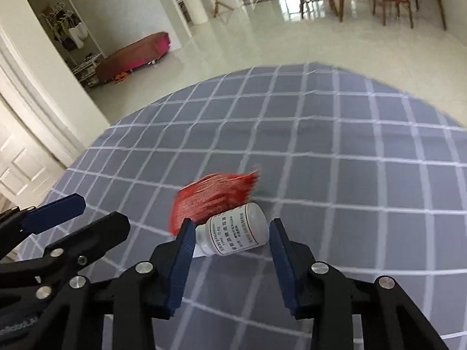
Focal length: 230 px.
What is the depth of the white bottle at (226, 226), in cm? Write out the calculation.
Physical size: about 2.2 cm
Edges: (222, 212), (235, 253)
Size in the image = sqrt((235 - 222)^2 + (253 - 212)^2) = 43 px
Depth = focal length * physical size / size in the image = 230 * 2.2 / 43 = 11.8 cm
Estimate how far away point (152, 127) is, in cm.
23.6
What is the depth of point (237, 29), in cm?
257.4
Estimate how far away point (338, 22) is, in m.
1.971
